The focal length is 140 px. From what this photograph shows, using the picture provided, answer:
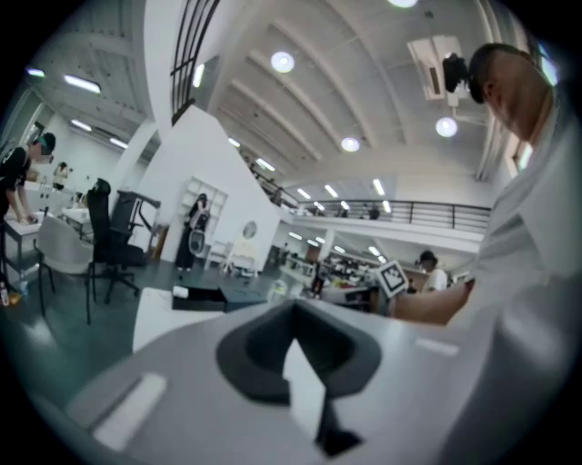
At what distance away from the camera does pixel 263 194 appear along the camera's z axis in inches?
156.87

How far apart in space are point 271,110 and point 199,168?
4135mm

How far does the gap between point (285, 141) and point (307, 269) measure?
7.64m

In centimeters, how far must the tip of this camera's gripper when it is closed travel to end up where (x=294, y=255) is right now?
909.8

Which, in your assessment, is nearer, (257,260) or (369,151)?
(257,260)

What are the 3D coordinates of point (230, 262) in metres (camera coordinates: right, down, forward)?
(-1.489, 0.763, 3.137)

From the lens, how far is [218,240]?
10.454 ft

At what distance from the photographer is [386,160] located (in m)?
4.22

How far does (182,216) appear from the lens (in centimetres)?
251.8

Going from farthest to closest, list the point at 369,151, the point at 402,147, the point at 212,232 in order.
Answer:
the point at 369,151, the point at 402,147, the point at 212,232

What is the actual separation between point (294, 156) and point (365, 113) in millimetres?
4279

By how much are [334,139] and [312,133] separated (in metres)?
1.03

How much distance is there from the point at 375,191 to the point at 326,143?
360.9 cm

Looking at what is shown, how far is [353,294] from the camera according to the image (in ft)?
0.84

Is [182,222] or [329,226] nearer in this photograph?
[182,222]

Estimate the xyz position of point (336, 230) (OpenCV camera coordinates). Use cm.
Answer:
(164.8, -5.8, 481.6)

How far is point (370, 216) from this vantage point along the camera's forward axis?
15.672 feet

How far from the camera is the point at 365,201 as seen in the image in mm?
4647

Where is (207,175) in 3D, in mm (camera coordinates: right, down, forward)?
(-2012, -1355, 2857)

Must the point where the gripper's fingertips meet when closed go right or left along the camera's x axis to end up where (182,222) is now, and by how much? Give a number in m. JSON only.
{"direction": "left", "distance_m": 2.328}

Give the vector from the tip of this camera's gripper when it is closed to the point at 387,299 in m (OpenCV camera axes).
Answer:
(0.188, 0.084, 0.118)

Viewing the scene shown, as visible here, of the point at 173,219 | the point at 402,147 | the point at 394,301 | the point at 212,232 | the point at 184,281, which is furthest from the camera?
the point at 402,147

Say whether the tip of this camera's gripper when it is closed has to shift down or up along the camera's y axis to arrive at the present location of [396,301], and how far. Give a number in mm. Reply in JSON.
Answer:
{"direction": "down", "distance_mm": 101}

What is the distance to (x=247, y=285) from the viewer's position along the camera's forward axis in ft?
9.40

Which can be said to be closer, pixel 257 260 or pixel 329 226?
pixel 257 260

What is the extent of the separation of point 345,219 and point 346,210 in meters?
1.45

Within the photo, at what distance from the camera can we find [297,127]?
524.7cm
